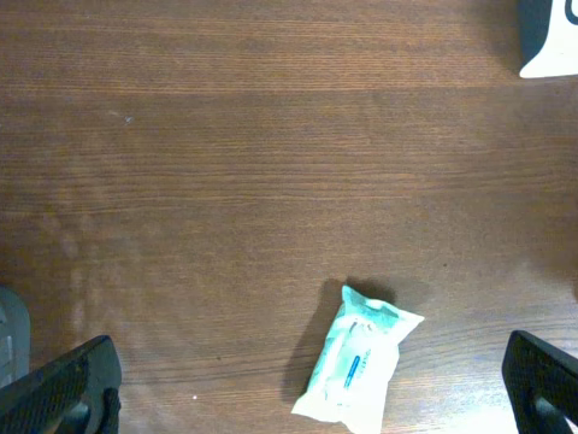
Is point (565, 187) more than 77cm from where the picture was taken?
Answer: nope
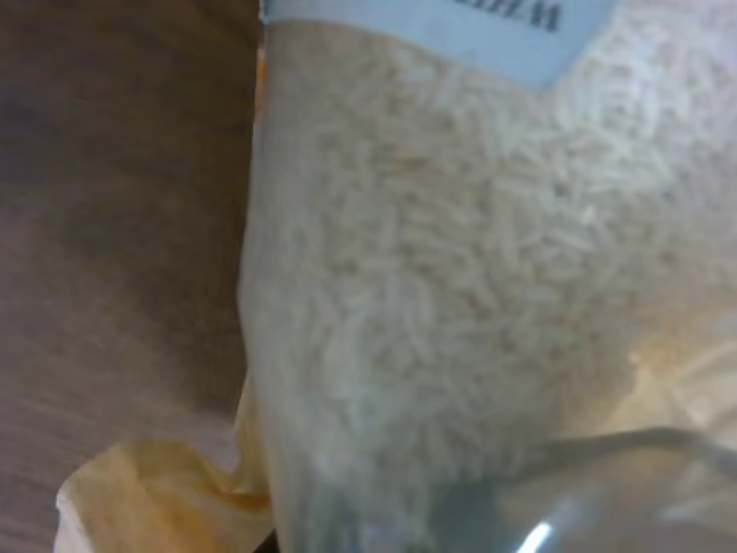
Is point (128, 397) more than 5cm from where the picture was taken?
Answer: yep
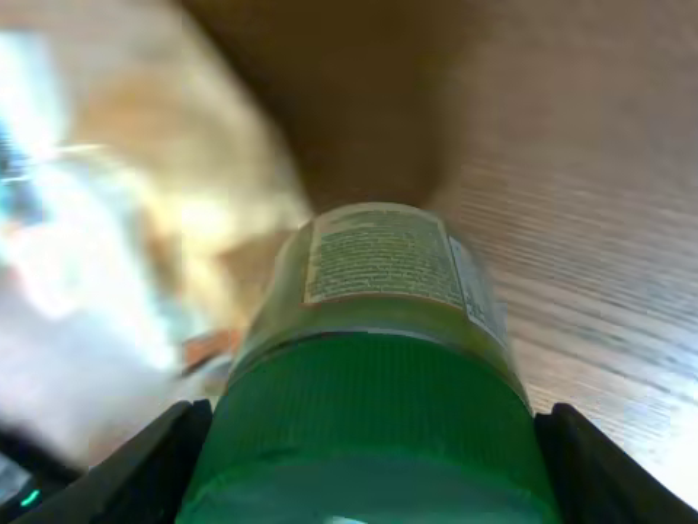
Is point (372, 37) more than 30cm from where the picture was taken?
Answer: nope
